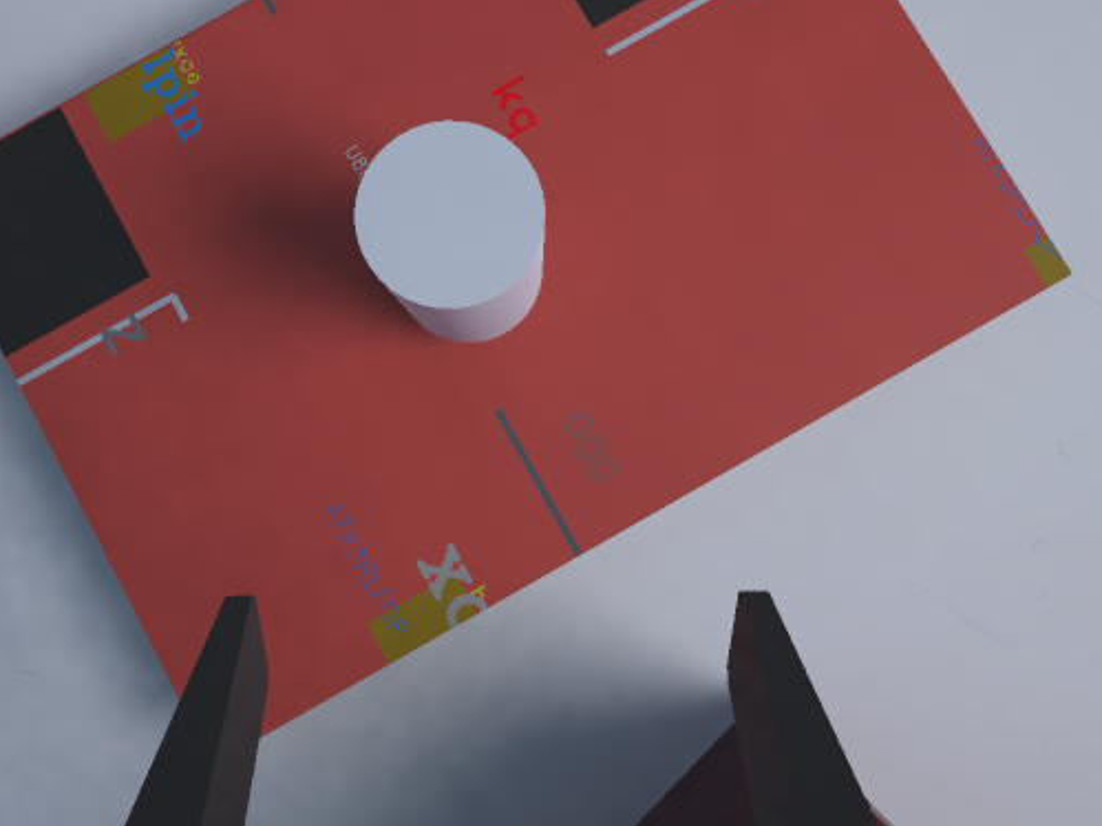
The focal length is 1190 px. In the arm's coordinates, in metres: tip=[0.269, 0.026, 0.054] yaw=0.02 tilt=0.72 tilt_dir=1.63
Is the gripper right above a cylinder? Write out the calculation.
Cylinder: at (453, 228)
Going straight down, the gripper lands at: (512, 550)
Gap right in the image ≈ -0.007 m
Gap up in the image ≈ 0.053 m
Image right, in the arm's axes = (cos(yaw), sin(yaw)) = (cos(0.02), sin(0.02)) = (1.000, 0.020)
Image up, in the arm's axes = (-sin(yaw), cos(yaw)) = (-0.020, 1.000)
Move = gap right · image right + gap up · image up = -0.007 · (1.000, 0.020) + 0.053 · (-0.020, 1.000) = (-0.008, 0.053) m
Goal = tip + move = (0.269, 0.026) + (-0.008, 0.053) = (0.261, 0.079) m
Distance to move = √((-0.008)² + 0.053²) = 0.054 m
Lined up (within 0.02 m)? 0.054 ≥ 0.02, so no
